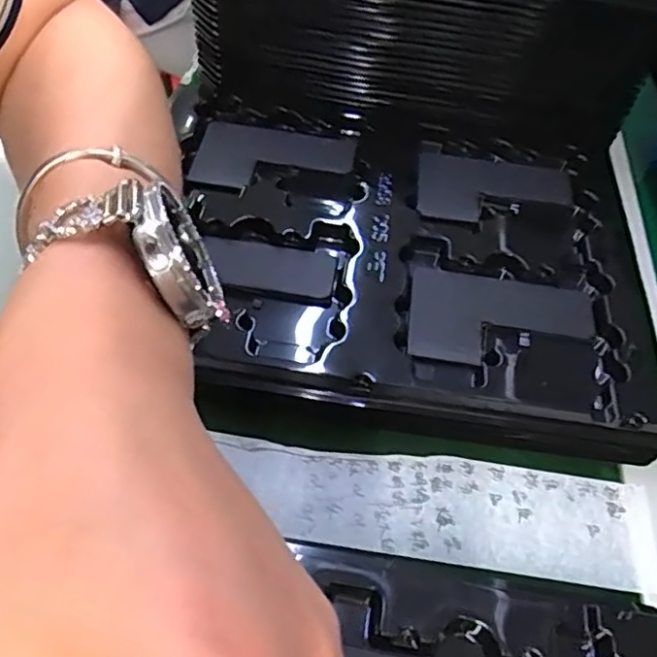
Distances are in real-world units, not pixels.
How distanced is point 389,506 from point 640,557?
0.114m

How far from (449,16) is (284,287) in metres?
0.202

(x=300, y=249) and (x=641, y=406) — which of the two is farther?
(x=300, y=249)

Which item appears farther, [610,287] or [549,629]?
[610,287]

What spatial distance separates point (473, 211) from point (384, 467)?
0.538 feet

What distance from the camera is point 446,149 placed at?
1.313 ft

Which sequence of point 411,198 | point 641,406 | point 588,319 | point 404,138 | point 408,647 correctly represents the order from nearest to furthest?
point 408,647 < point 641,406 < point 588,319 < point 411,198 < point 404,138

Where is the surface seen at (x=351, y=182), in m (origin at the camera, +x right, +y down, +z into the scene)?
(0.014, -0.089, 0.376)

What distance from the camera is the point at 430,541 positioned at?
27.8 cm

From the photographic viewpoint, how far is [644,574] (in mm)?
275

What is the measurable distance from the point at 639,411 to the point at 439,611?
0.135m

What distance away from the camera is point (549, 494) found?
29.4cm

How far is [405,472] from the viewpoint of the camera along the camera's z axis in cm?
29.6

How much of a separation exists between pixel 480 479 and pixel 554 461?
3.9 centimetres

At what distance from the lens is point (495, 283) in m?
0.332

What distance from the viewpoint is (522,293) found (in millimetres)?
330

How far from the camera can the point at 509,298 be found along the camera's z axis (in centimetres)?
32.6

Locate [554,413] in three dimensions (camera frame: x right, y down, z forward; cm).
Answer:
(10.4, 3.9, 28.3)

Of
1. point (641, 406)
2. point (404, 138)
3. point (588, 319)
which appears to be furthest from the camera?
point (404, 138)

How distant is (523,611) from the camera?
22.5cm

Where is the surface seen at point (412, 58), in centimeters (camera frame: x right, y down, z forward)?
(5.6, -17.9, 40.4)

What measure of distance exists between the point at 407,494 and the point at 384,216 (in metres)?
0.152

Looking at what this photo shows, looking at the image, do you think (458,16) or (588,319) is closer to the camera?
(588,319)
